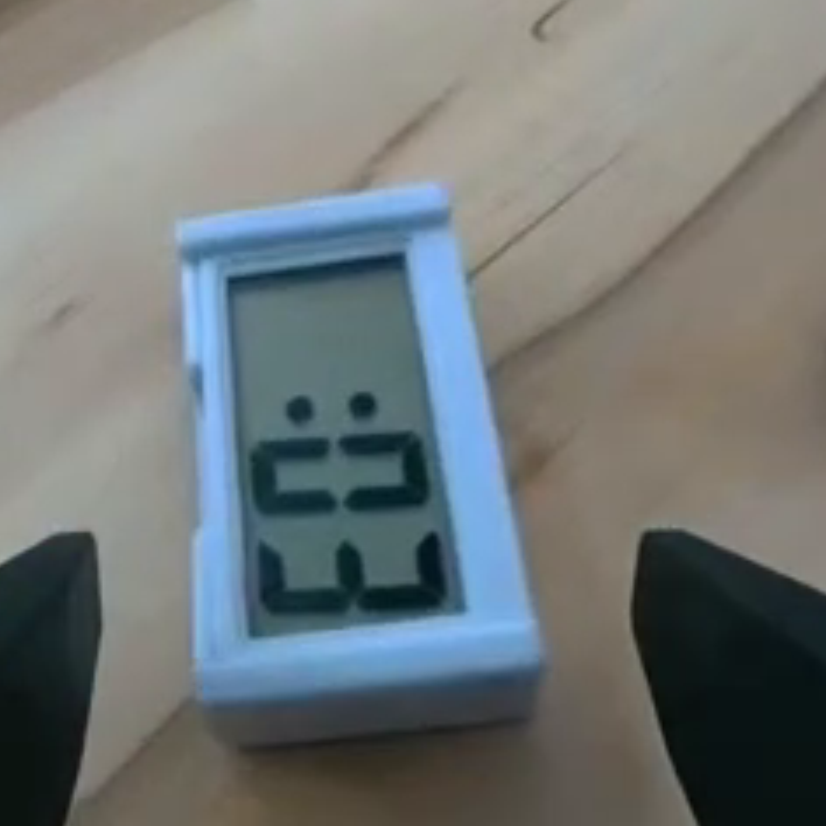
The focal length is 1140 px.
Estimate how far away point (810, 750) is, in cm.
7.8
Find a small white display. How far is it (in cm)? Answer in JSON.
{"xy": [365, 624], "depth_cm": 11.7}
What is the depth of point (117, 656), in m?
0.129
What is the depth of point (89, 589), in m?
0.101
